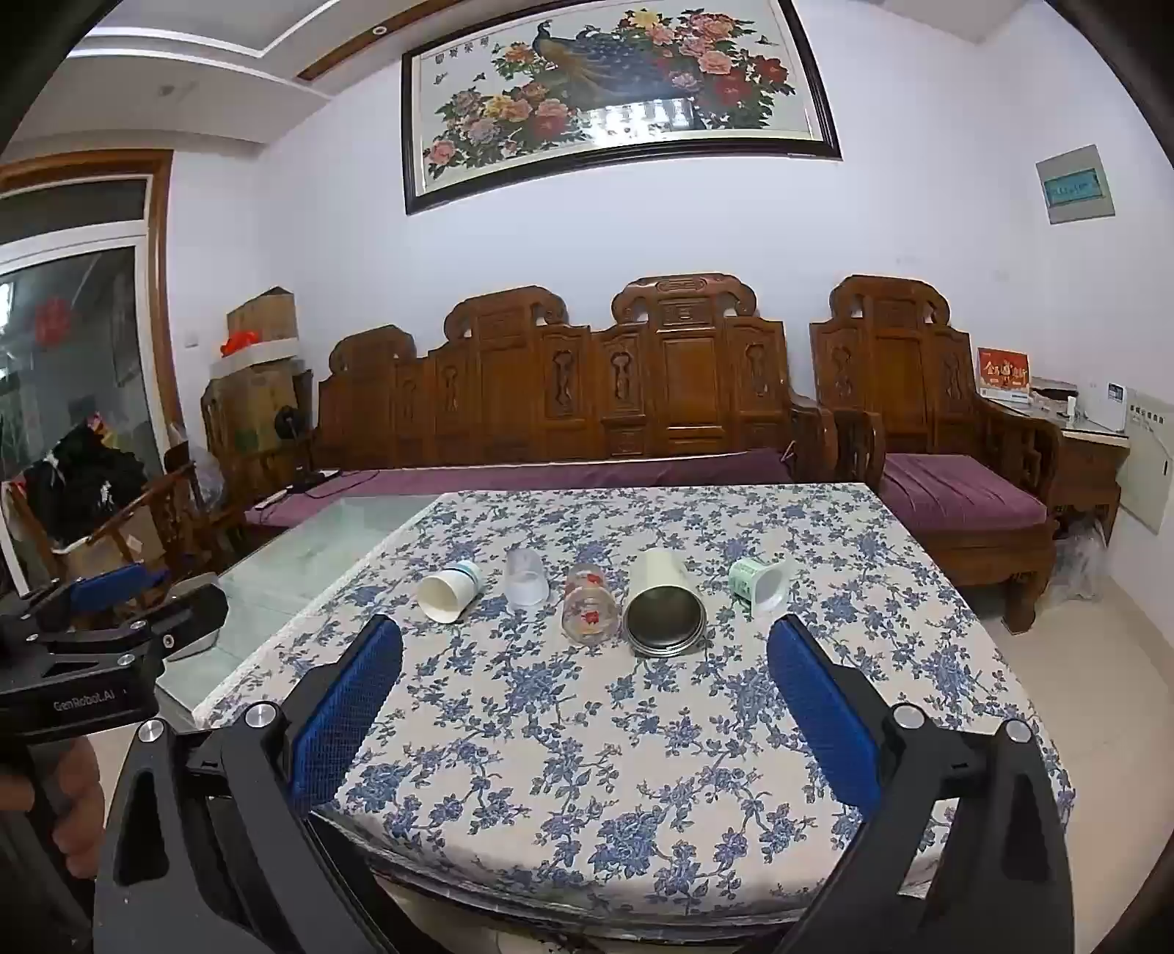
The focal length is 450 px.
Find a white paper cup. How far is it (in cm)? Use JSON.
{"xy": [442, 594], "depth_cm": 57.1}
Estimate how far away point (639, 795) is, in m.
0.310
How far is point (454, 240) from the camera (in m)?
1.639
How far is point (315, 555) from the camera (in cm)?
83.6
